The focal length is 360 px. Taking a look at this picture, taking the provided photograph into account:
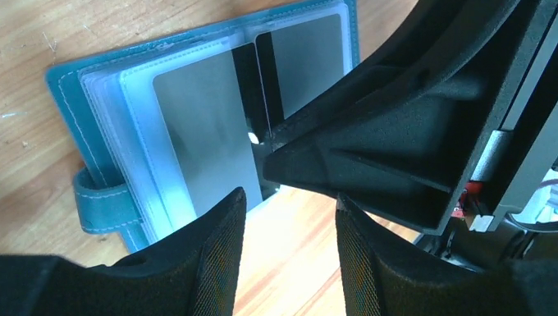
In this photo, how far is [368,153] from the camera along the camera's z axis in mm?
142

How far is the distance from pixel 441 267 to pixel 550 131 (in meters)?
0.073

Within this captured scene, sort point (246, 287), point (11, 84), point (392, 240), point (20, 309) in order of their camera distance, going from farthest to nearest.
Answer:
point (246, 287), point (11, 84), point (392, 240), point (20, 309)

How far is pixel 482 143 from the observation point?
118mm

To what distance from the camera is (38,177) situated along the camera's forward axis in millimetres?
141

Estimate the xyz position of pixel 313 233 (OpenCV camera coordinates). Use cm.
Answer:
(2.6, 5.5, 25.9)

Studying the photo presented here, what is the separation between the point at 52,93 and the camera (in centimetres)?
13.1

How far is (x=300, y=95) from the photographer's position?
0.630 feet

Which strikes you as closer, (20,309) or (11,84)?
(20,309)

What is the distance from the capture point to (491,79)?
10.9 centimetres

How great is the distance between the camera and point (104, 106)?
0.426 feet

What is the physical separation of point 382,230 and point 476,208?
5.8 cm

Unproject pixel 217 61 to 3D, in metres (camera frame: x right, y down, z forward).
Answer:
(-0.027, -0.042, 0.157)

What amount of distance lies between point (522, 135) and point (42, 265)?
0.134 meters

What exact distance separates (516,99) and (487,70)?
0.50 inches

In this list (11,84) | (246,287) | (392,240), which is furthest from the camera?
(246,287)

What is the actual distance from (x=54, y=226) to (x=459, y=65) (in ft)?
0.549

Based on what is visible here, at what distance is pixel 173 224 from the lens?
165 mm

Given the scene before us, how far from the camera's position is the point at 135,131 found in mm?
140

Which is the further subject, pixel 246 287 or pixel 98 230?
pixel 246 287

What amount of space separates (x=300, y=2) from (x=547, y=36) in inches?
4.68

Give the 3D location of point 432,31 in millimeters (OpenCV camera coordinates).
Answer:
(61, -51, 139)

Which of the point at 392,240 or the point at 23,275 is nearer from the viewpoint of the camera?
the point at 23,275
